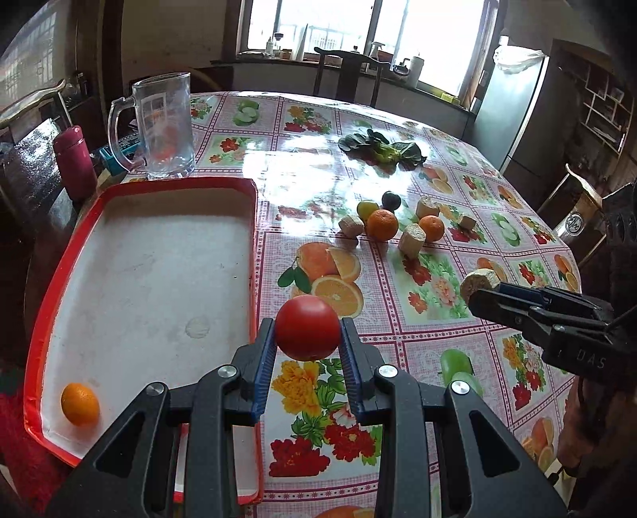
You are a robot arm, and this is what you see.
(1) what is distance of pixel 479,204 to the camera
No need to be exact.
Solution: About 40 centimeters.
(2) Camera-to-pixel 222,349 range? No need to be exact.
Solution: About 17 centimeters.
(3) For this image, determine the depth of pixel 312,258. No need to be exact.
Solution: About 24 centimeters.
